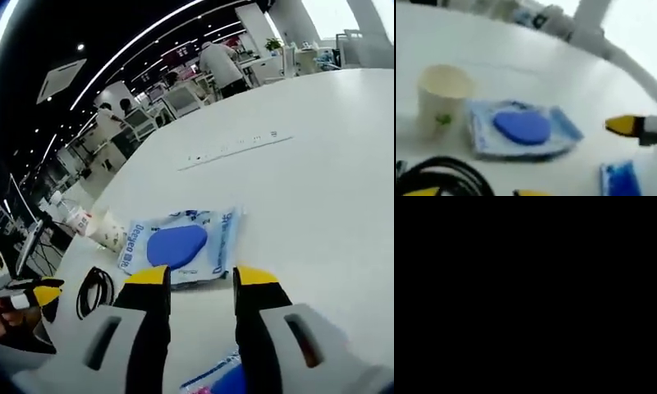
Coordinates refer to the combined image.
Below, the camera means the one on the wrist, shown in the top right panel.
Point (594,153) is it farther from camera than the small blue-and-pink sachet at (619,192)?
yep
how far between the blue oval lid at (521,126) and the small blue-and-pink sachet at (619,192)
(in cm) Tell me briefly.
~21.7 cm
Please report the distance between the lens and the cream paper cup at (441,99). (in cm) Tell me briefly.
Looks like 18.3 cm.
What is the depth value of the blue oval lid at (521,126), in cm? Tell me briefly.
Roughly 30.8 cm from the viewpoint.
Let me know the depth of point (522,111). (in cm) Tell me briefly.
Estimated at 35.0 cm.
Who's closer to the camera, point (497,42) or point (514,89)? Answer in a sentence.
The closer one is point (514,89).
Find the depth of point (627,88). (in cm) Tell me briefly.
118.8 cm.
